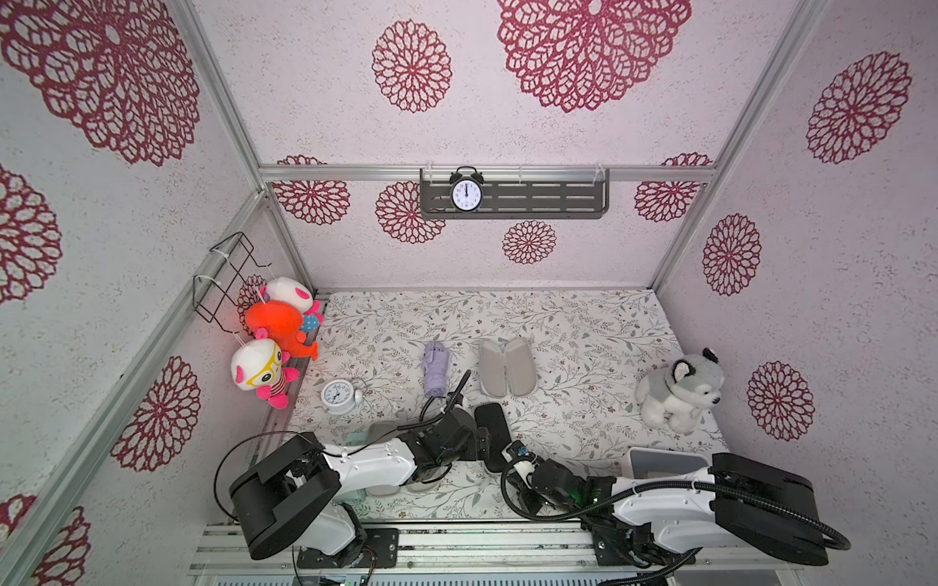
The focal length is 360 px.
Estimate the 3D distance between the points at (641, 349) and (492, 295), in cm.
49.2
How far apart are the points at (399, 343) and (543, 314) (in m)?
0.47
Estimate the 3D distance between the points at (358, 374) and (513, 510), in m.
0.58
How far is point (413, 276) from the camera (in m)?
1.25
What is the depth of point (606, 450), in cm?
89.6
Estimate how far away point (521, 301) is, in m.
1.22
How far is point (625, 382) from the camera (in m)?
1.01
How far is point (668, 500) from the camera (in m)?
0.52
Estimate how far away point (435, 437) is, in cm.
68.3
